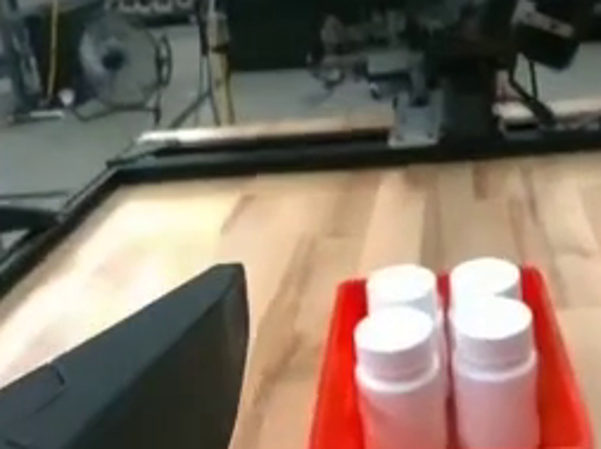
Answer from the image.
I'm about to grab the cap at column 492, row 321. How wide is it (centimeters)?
About 4 cm.
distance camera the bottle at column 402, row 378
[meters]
About 0.36 m from the camera.
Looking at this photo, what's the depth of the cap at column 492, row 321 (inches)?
14 in from the camera.
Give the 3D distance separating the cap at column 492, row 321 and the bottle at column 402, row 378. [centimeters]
Around 5 cm, point to point.
